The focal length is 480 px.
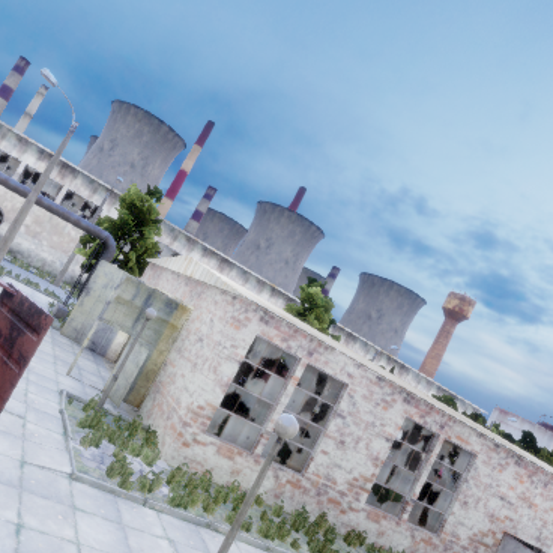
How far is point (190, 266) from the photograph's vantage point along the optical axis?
18327 mm

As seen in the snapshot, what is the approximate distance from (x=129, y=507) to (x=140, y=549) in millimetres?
1338

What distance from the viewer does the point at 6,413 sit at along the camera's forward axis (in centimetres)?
1013

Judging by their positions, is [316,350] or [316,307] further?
[316,307]

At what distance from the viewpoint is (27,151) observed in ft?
129

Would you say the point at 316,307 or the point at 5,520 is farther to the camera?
the point at 316,307

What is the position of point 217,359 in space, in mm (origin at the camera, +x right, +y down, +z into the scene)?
(-1747, 2301, 13448)

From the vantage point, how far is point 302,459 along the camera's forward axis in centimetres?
1574

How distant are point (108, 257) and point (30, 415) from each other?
15558mm

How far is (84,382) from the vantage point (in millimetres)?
15980

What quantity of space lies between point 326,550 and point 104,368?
1109cm

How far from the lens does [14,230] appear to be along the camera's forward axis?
20.2 metres

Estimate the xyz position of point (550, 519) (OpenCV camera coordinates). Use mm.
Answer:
(10263, 9254, 20777)

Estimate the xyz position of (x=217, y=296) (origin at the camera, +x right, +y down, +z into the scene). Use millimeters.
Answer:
(-2021, 625, 15525)

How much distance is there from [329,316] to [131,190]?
1669cm

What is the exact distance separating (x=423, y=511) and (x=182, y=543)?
2353 centimetres

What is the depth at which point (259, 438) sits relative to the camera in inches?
570

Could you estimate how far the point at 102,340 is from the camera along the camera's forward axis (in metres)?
20.9

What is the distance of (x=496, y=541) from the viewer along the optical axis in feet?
64.0

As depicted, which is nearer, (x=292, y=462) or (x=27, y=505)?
(x=27, y=505)

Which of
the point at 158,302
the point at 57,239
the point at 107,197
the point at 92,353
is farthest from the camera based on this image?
the point at 57,239

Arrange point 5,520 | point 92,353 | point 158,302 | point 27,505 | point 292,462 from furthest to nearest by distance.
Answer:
point 92,353, point 292,462, point 158,302, point 27,505, point 5,520

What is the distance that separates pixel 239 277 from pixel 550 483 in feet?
112
